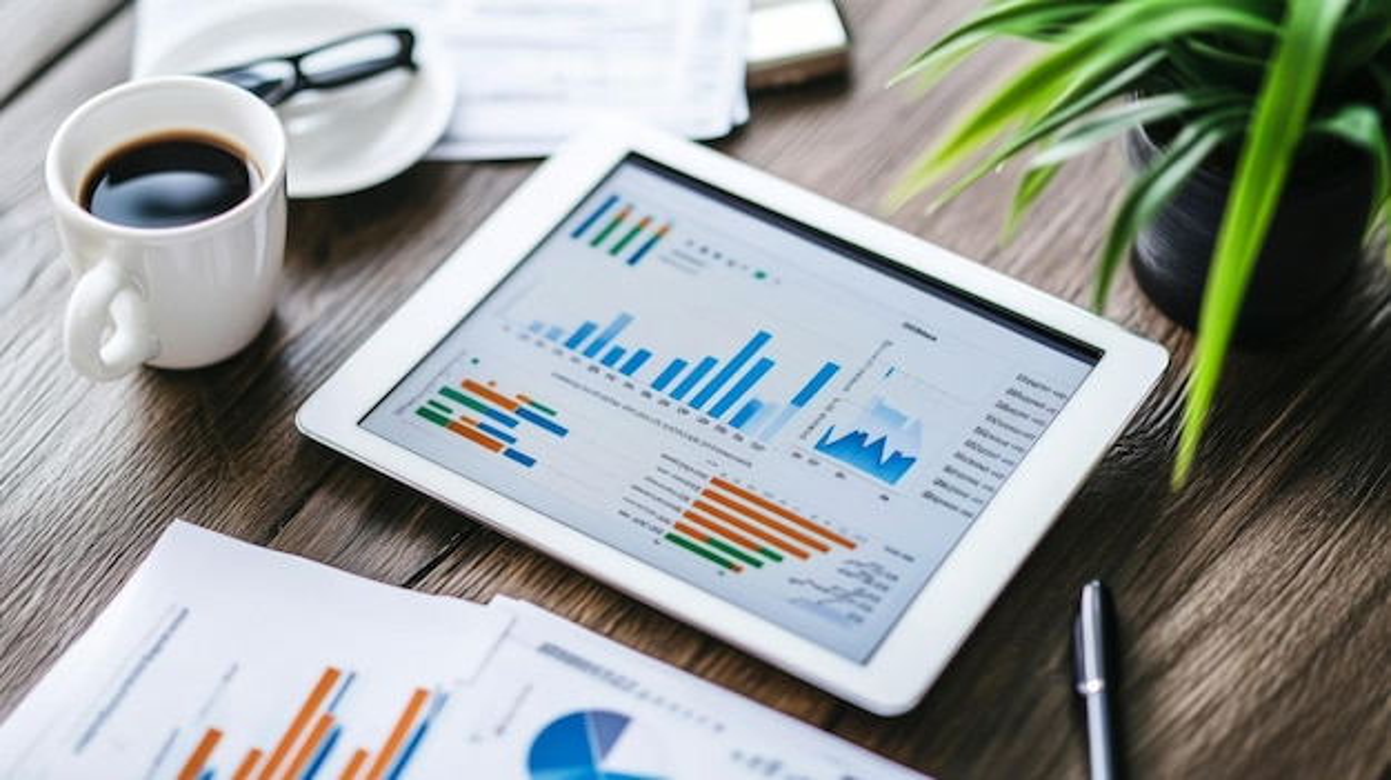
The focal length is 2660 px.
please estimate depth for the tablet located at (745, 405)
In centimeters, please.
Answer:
Close to 96.0 centimeters.
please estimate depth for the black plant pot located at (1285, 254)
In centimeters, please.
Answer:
Close to 93.3 centimeters.
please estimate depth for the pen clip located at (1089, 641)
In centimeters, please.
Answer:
Close to 90.5 centimeters.
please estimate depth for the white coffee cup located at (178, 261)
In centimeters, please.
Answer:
Close to 93.4 centimeters.
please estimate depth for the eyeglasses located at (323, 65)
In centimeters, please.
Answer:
Close to 107.3 centimeters.
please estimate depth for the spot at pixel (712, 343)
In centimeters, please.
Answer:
Close to 97.9 centimeters.
